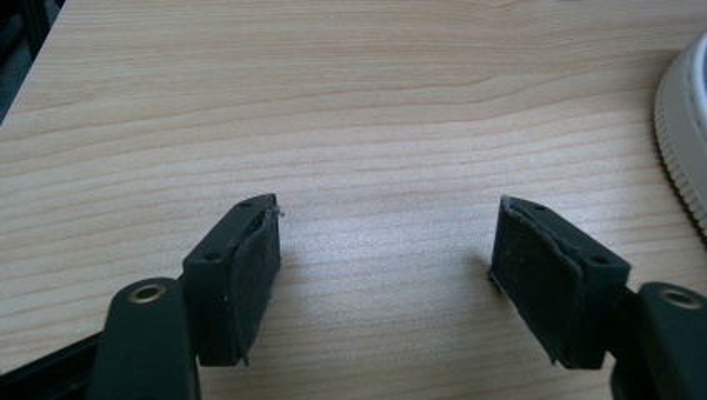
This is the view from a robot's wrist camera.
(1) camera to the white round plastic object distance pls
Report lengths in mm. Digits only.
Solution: 127
